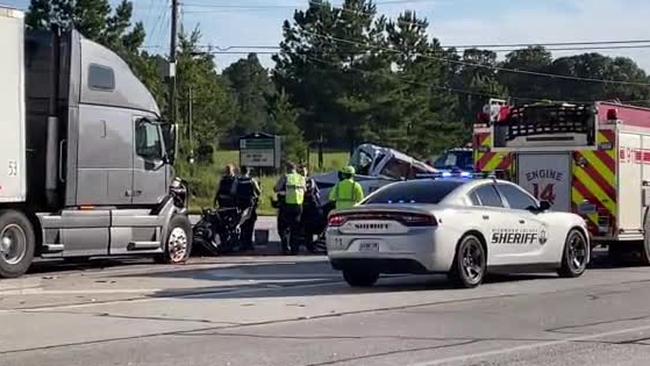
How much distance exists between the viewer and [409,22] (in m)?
66.8

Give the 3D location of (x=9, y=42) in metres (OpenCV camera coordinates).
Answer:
(-4.66, -2.08, 16.56)

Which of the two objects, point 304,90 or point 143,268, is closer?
point 143,268

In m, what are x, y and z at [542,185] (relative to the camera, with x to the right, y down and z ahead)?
(3.79, 0.04, 19.43)

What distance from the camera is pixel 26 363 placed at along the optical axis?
9.38 meters

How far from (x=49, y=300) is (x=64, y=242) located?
3.72m

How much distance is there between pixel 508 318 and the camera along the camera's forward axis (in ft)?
39.4

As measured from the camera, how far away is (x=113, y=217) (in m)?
18.7

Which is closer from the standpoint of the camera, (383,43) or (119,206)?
(119,206)

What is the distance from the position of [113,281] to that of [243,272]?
89.1 inches

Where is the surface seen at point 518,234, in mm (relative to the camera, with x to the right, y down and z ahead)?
(2742, 727, 15829)

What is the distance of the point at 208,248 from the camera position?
21.4 m

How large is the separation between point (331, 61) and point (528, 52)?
1829 centimetres

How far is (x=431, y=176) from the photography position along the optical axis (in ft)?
54.4

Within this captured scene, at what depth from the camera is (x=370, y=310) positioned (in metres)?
12.8

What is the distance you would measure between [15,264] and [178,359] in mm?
8239

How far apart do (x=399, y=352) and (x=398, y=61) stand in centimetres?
5822

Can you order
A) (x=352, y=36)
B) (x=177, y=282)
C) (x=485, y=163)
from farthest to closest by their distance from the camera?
(x=352, y=36) → (x=485, y=163) → (x=177, y=282)

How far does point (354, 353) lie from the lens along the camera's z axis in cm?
973

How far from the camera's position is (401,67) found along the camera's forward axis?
67386 millimetres

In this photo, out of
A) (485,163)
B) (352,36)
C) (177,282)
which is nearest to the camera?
(177,282)

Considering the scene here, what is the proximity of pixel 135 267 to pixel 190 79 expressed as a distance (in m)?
32.8

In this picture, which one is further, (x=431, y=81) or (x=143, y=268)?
(x=431, y=81)
